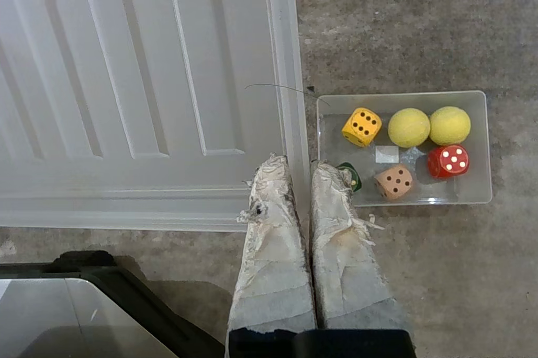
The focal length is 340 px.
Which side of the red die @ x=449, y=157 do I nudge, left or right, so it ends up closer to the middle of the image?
right
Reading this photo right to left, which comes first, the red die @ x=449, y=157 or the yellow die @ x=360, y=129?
the red die
